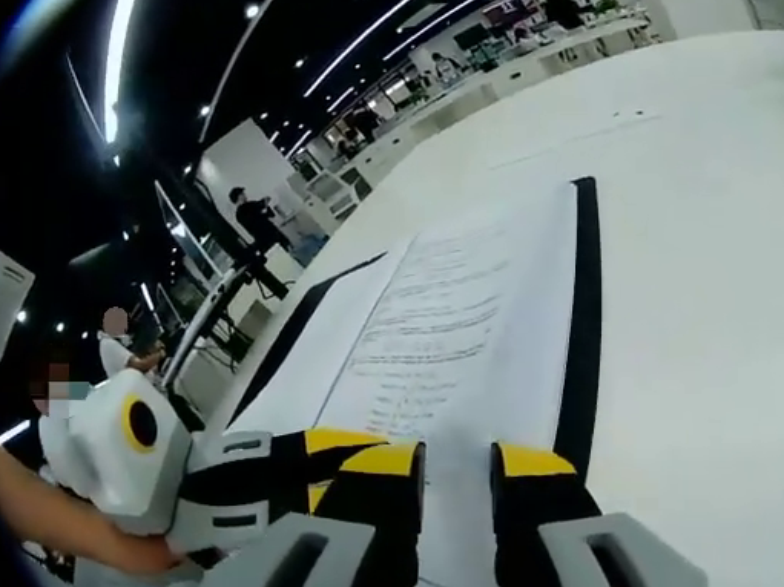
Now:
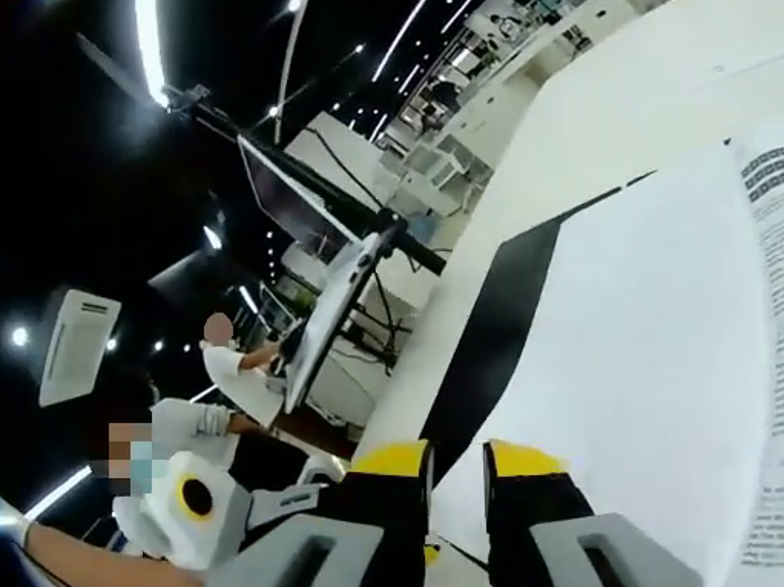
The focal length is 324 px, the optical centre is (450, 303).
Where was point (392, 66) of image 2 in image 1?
[328, 83]
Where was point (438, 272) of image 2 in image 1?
[281, 298]
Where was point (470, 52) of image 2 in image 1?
[404, 84]
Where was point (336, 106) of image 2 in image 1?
[264, 115]
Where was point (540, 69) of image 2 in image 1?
[449, 117]
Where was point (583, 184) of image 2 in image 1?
[359, 254]
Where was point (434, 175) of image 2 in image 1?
[333, 203]
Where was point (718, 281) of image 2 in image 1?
[351, 331]
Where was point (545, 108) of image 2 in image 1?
[398, 173]
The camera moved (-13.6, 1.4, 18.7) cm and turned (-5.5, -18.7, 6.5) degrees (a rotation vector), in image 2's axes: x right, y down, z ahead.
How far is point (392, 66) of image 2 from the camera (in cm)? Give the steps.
Same point in image 1: (328, 83)
Lens distortion: too large to triangulate
Estimated depth ≈ 435.7 cm
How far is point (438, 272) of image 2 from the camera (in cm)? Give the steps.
Same point in image 1: (281, 298)
Lens distortion: too large to triangulate
Estimated depth ≈ 63.7 cm
